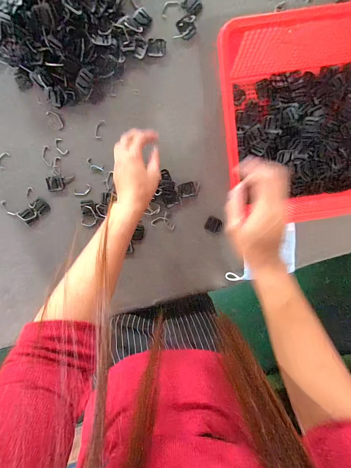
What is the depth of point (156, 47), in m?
0.446
